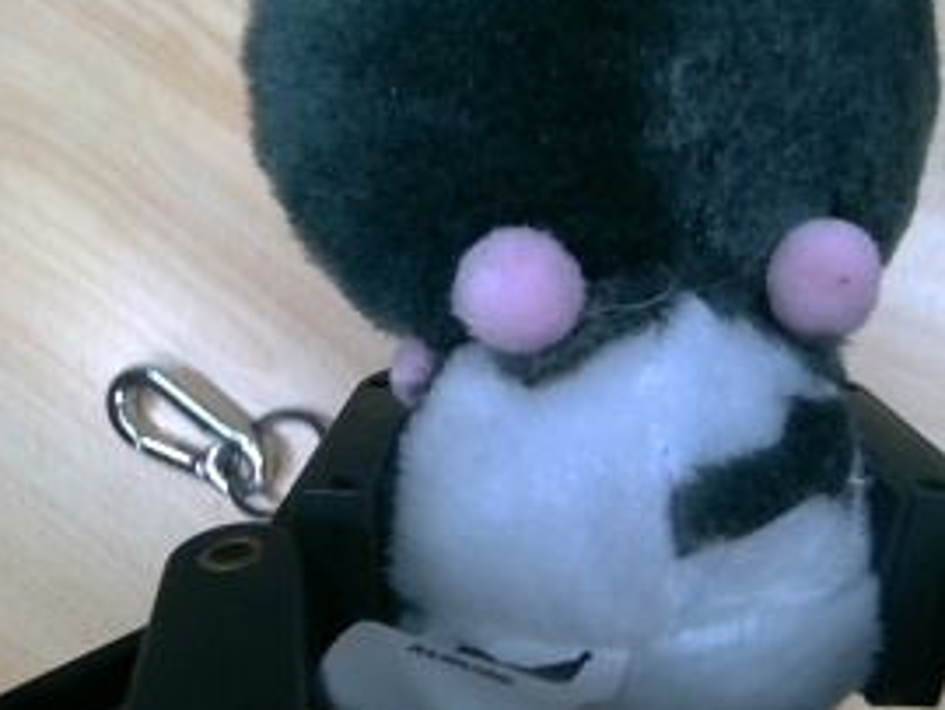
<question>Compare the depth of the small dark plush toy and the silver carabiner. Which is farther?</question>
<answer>The silver carabiner.</answer>
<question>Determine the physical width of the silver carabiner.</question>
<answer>Approximately 1.8 centimetres.</answer>
